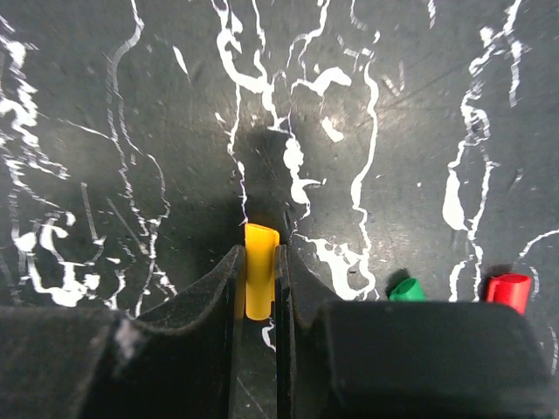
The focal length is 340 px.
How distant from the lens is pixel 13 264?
15.7cm

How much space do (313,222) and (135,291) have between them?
8.9cm

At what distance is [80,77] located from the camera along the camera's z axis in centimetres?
14.2

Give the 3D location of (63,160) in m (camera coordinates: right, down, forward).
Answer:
(-0.094, -0.023, 0.148)

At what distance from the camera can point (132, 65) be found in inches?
5.54

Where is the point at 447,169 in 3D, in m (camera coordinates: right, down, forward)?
(0.073, -0.019, 0.150)

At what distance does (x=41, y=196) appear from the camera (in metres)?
0.15

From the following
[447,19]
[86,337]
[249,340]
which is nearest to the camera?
[86,337]

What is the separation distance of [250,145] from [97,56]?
7.2 cm

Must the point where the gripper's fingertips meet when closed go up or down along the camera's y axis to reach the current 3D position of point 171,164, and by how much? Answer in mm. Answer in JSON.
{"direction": "up", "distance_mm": 38}

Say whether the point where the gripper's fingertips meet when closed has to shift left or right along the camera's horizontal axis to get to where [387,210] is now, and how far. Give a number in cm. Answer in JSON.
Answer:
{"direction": "right", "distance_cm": 5.6}

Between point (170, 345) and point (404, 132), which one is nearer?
point (170, 345)

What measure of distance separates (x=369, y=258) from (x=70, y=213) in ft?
0.45

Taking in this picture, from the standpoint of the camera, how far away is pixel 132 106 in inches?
5.67

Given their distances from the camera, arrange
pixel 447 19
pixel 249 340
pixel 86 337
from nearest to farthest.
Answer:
pixel 86 337, pixel 447 19, pixel 249 340

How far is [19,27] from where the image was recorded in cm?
13.8

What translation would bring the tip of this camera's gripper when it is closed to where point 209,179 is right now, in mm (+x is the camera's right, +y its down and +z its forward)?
(-23, -31, 1)

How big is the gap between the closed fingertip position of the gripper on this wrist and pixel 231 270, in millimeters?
42

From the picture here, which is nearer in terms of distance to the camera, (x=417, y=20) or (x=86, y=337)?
(x=86, y=337)

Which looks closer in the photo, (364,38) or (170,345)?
(170,345)

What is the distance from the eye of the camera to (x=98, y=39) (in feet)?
0.46

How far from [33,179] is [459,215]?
190 mm

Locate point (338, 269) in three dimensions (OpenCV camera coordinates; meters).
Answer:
(0.027, 0.026, 0.158)

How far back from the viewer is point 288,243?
0.16 m

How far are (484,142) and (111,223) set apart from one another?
16.8 centimetres

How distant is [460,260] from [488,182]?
3.7 centimetres

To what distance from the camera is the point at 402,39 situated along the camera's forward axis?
13.9 cm
